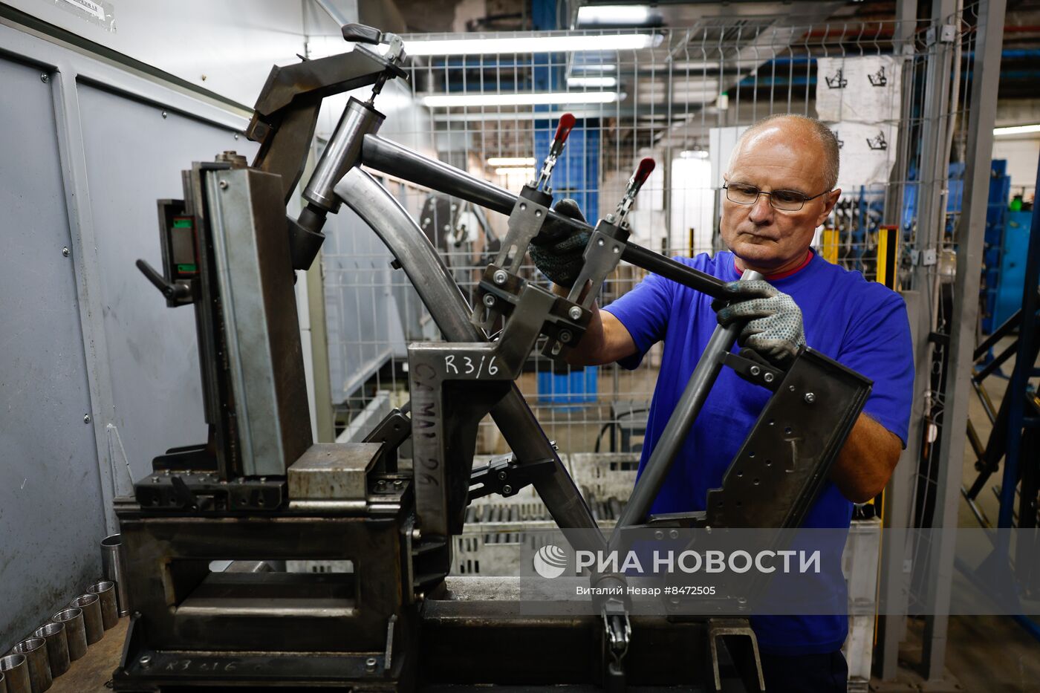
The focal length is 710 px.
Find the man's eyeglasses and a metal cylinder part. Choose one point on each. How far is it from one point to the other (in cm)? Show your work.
Man's eyeglasses: pixel (775, 197), depth ≈ 103.0 cm
Metal cylinder part: pixel (341, 153), depth ≈ 82.6 cm
Difference across the image ≈ 57.6 cm
Depth difference = 103.0 - 82.6 = 20.4 cm
Total distance = √(difference across the image² + depth difference²) = √(57.6² + 20.4²) = 61.1 cm
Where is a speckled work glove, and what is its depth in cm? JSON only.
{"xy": [764, 319], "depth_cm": 85.5}
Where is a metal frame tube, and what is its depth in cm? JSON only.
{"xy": [464, 330], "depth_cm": 80.8}
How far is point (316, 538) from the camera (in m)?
0.73
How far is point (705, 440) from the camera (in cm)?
107.9
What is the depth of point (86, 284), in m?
1.10
